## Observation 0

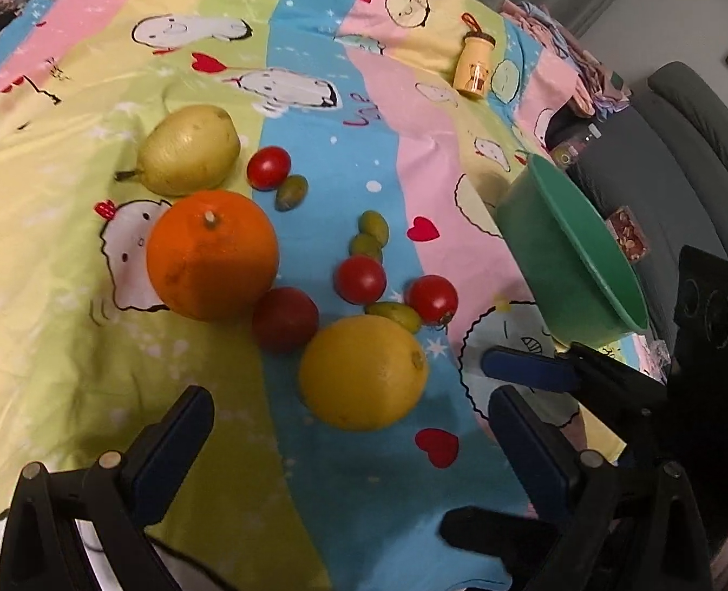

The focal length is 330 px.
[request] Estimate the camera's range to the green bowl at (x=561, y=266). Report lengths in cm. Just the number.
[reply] 21.3
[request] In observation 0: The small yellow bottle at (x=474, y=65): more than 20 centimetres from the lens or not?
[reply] Yes
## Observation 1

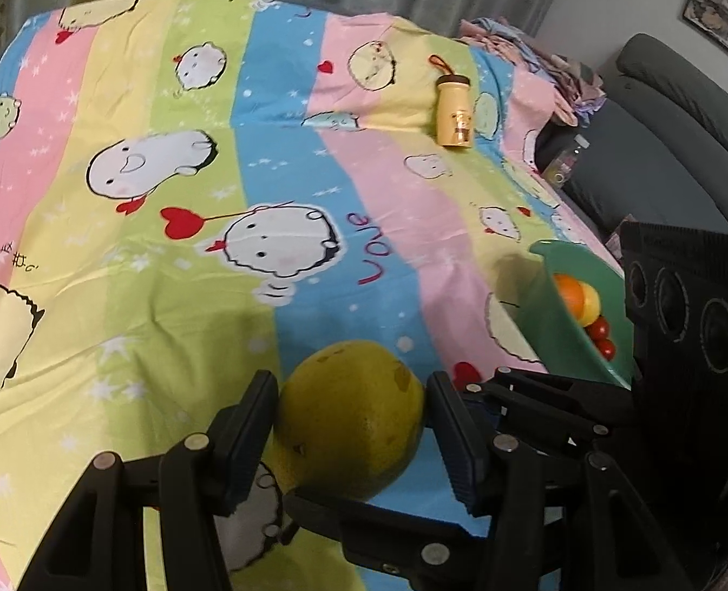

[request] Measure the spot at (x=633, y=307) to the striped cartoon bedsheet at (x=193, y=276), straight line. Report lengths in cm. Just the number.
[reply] 25.7
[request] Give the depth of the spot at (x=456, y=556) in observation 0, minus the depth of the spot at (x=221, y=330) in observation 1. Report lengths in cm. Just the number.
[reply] -6.8
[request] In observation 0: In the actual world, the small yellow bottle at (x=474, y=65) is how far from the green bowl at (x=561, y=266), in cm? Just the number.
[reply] 49.6
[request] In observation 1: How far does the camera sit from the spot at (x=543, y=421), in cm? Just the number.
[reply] 11.4
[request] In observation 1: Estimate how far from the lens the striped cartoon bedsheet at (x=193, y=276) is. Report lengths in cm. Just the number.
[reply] 21.5
